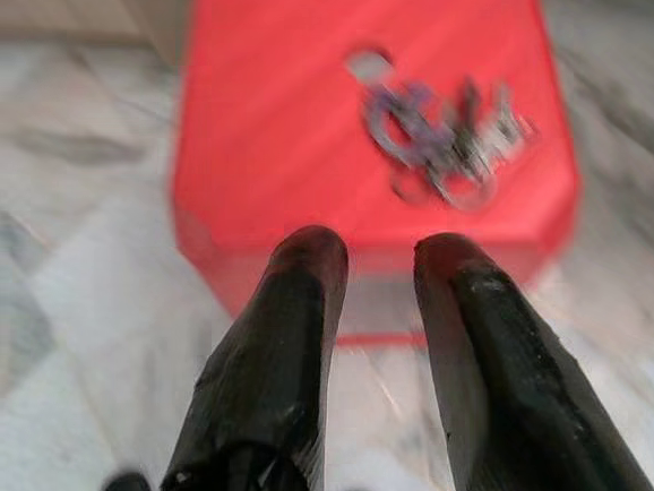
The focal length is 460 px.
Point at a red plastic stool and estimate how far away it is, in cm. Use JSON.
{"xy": [290, 115], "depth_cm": 29.6}
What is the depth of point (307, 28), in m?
0.322
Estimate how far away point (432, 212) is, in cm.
26.9
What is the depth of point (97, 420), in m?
0.649
